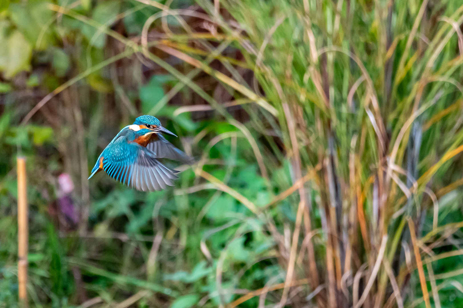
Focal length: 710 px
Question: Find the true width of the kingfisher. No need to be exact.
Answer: 13 cm

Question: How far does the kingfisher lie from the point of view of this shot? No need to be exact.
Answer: 103 cm

